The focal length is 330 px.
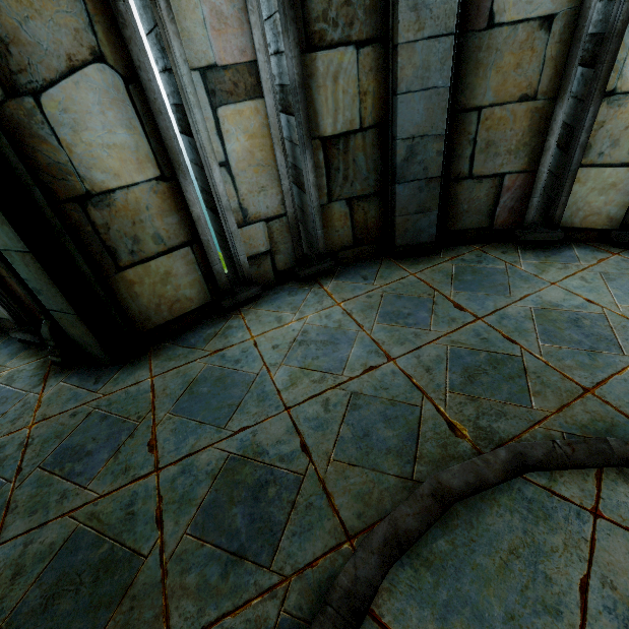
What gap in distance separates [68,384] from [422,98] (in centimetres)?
411

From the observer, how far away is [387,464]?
201cm

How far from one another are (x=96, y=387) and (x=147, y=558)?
1.65 m

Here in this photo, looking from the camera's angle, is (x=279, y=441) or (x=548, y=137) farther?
(x=548, y=137)

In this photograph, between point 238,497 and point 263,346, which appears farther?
point 263,346

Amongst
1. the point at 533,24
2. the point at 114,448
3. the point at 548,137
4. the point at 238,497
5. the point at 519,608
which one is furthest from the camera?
the point at 548,137

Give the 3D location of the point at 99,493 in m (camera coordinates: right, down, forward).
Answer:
(-1.39, 1.16, 2.13)

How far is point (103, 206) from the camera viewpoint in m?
2.52

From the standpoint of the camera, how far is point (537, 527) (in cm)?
166

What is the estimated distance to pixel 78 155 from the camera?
230 cm

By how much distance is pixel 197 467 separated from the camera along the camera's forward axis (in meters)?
2.17

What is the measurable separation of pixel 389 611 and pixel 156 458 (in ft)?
5.47

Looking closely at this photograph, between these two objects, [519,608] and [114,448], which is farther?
[114,448]

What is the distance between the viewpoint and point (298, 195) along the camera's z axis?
12.1ft

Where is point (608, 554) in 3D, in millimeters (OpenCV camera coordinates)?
(1395, 1137, 1536)

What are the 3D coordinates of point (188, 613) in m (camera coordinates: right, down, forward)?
(-0.61, 1.45, 1.59)

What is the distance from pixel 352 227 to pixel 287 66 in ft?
5.27

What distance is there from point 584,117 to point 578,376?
245 centimetres

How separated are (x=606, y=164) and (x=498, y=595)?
381 centimetres

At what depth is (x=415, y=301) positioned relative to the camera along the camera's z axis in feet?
10.6

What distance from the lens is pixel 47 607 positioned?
1.70 m

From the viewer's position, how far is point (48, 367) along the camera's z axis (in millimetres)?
3217

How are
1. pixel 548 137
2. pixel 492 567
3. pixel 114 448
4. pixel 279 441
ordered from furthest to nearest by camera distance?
pixel 548 137 > pixel 114 448 > pixel 279 441 > pixel 492 567
